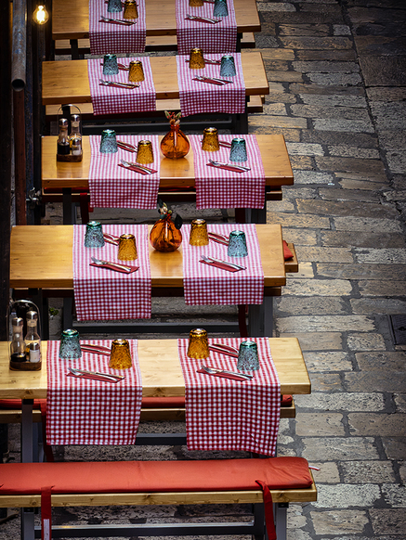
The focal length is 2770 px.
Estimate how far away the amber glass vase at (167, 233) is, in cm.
1174.4
